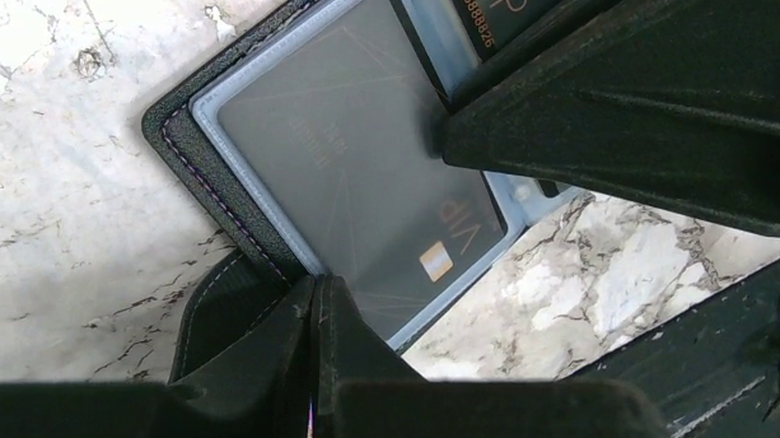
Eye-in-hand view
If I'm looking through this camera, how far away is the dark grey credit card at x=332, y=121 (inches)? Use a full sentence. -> Relative to the camera, the dark grey credit card at x=332, y=121 sits at a depth of 5.5 inches.
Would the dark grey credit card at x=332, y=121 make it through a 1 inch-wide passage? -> no
